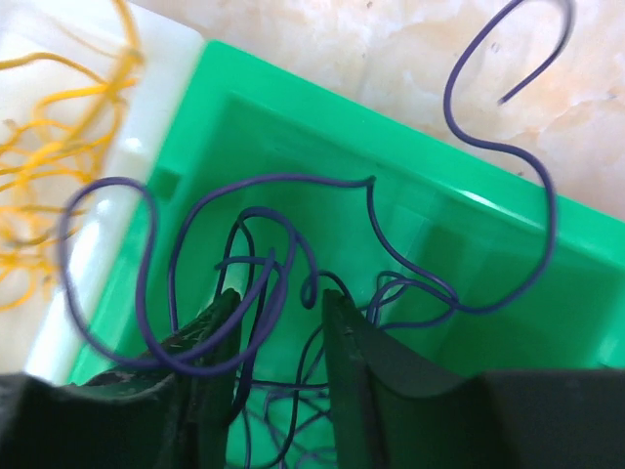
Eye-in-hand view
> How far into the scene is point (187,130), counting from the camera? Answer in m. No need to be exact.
approx. 0.09 m
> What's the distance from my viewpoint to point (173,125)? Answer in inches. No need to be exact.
approx. 4 in
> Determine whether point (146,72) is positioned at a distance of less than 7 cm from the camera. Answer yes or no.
no
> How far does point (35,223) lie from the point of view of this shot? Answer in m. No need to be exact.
approx. 0.17 m
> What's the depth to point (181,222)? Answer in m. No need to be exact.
approx. 0.11 m
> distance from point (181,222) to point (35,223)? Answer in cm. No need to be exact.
approx. 11 cm
